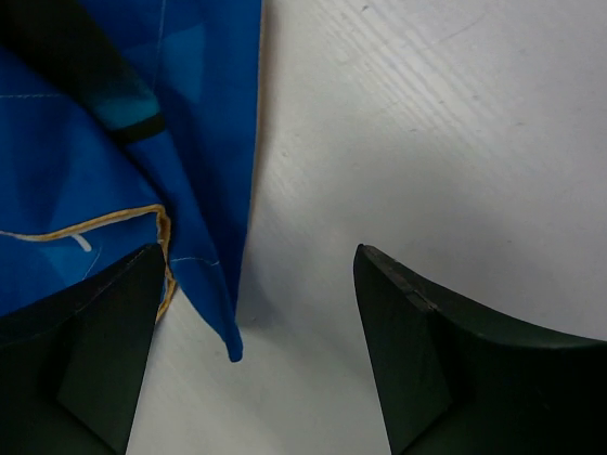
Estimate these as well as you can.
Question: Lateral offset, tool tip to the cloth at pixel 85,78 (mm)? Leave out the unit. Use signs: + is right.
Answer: -57

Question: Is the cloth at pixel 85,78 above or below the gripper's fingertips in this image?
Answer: above

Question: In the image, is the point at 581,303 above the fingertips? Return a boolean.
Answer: false

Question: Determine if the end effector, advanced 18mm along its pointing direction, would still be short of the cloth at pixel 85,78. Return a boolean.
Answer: true

